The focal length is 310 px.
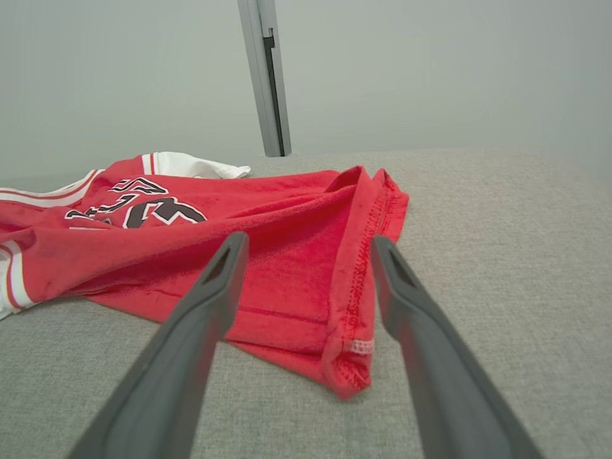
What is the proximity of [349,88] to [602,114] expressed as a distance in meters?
0.532

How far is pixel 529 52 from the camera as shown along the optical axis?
0.561 m

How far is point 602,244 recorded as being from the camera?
0.232 meters

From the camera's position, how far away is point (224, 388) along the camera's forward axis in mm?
170

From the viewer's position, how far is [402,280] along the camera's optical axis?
0.089 m

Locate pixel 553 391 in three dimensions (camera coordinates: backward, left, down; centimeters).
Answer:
(-15.4, -12.8, 8.4)

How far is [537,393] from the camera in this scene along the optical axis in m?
0.155

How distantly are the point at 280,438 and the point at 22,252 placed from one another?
23.8cm

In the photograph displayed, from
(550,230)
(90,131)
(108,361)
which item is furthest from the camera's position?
(90,131)

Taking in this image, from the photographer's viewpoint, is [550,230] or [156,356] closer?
[156,356]

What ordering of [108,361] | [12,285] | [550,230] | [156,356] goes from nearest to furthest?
[156,356] < [108,361] < [12,285] < [550,230]

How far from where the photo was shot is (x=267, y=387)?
0.553 feet

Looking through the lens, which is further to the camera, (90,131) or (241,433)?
(90,131)

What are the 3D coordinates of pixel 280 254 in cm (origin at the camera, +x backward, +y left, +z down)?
(-20.2, 1.6, 1.6)

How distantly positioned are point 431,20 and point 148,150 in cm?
66.8

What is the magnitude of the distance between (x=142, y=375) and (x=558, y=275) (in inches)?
10.13

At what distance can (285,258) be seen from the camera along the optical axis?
0.201 m

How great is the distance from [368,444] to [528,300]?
138 mm

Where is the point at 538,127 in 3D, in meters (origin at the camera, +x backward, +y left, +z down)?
(-0.640, -0.496, -0.217)

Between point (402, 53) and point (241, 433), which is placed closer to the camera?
point (241, 433)

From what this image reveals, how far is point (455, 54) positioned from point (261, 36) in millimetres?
376

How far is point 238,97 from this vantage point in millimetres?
661

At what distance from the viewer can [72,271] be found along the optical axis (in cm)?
21.5
